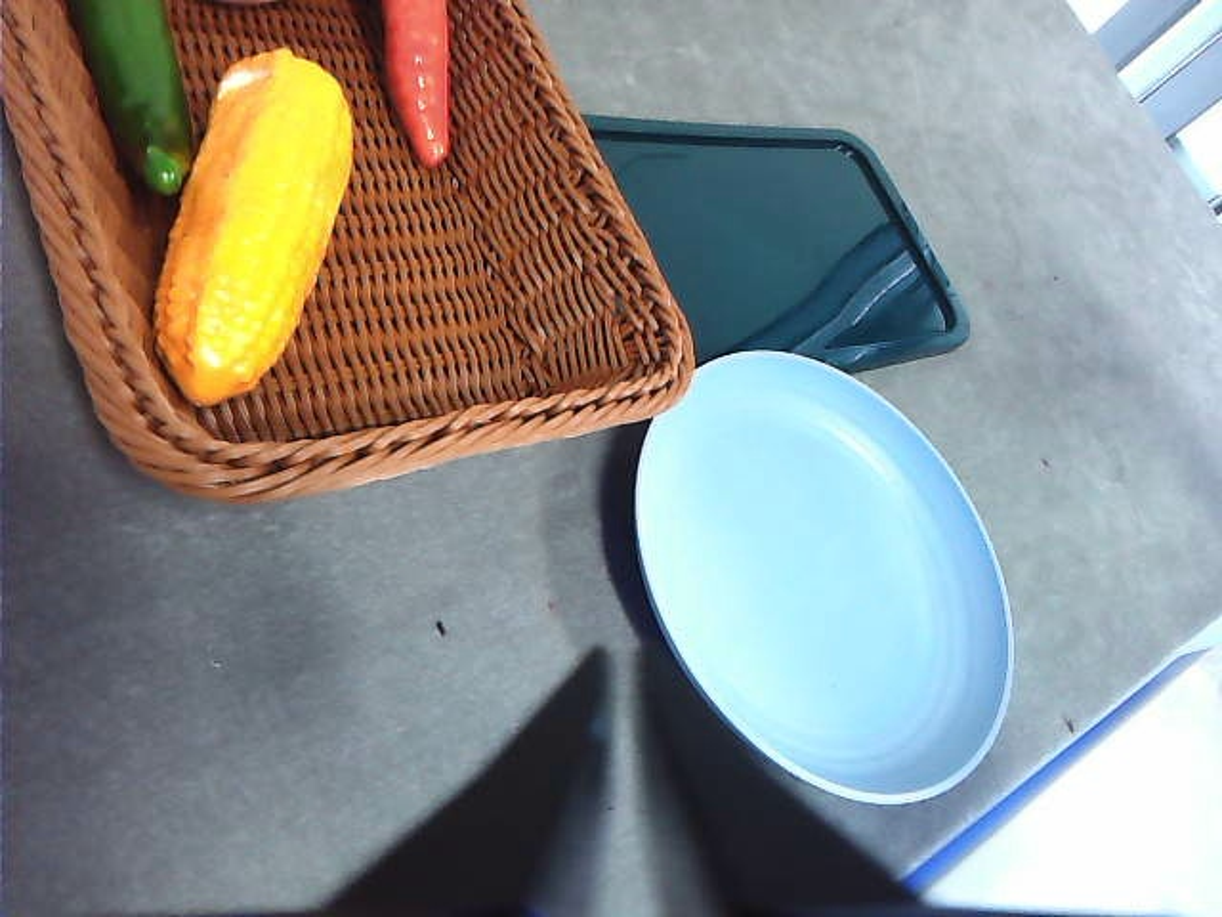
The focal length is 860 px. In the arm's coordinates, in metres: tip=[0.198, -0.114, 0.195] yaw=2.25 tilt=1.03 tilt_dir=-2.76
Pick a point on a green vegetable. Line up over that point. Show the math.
Green vegetable: pixel (134, 79)
Going straight down, the gripper lands at: (363, 874)
Offset right in the picture: about -0.129 m
Offset up in the picture: about 0.235 m
Picture right, in the arm's axes = (cos(yaw), sin(yaw)) = (cos(2.25), sin(2.25)) = (-0.628, 0.778)
Picture up, in the arm's axes = (-sin(yaw), cos(yaw)) = (-0.778, -0.628)
Move = offset right * picture right + offset up * picture up = -0.129 * (-0.628, 0.778) + 0.235 * (-0.778, -0.628) = (-0.102, -0.248) m
Target = tip + move = (0.198, -0.114) + (-0.102, -0.248) = (0.096, -0.362) m
Distance to move = sqrt((-0.102)^2 + (-0.248)^2) = 0.268 m
Already lined up (within 0.02 m)? 0.268 >= 0.02, so no
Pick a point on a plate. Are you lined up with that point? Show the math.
Plate: pixel (821, 575)
Going straight down, the gripper lands at: (363, 874)
Offset right in the picture: about 0.186 m
Offset up in the picture: about 0.136 m
Picture right, in the arm's axes = (cos(yaw), sin(yaw)) = (cos(2.25), sin(2.25)) = (-0.628, 0.778)
Picture up, in the arm's axes = (-sin(yaw), cos(yaw)) = (-0.778, -0.628)
Move = offset right * picture right + offset up * picture up = 0.186 * (-0.628, 0.778) + 0.136 * (-0.778, -0.628) = (-0.223, 0.059) m
Target = tip + move = (0.198, -0.114) + (-0.223, 0.059) = (-0.025, -0.055) m
Distance to move = sqrt((-0.223)^2 + 0.059^2) = 0.231 m
Lined up (within 0.02 m)? 0.231 >= 0.02, so no
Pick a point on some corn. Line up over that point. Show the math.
Corn: pixel (254, 218)
Going straight down, the gripper lands at: (363, 874)
Offset right in the picture: about -0.077 m
Offset up in the picture: about 0.174 m
Picture right, in the arm's axes = (cos(yaw), sin(yaw)) = (cos(2.25), sin(2.25)) = (-0.628, 0.778)
Picture up, in the arm's axes = (-sin(yaw), cos(yaw)) = (-0.778, -0.628)
Move = offset right * picture right + offset up * picture up = -0.077 * (-0.628, 0.778) + 0.174 * (-0.778, -0.628) = (-0.087, -0.169) m
Target = tip + move = (0.198, -0.114) + (-0.087, -0.169) = (0.111, -0.283) m
Distance to move = sqrt((-0.087)^2 + (-0.169)^2) = 0.190 m
Already lined up (within 0.02 m)? 0.190 >= 0.02, so no
